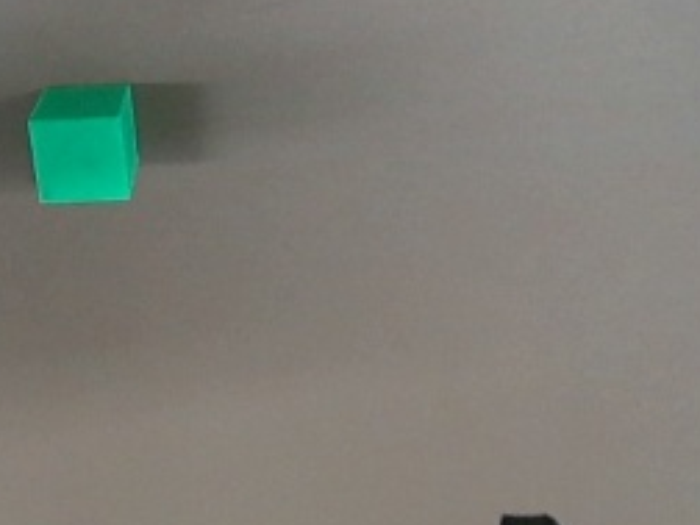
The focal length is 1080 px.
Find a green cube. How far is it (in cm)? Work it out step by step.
Position in the image: (79, 123)
Edge pixels: (80, 88), (86, 202)
Apparent size = sqrt((86 - 80)^2 + (202 - 88)^2) = 114 px
True size ≈ 4.4 cm
Depth = focal length * true size / apparent size = 1080 * 4.4 / 114 = 41.7 cm
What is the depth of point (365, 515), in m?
0.518
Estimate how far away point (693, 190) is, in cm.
44.3
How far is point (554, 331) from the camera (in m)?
0.472
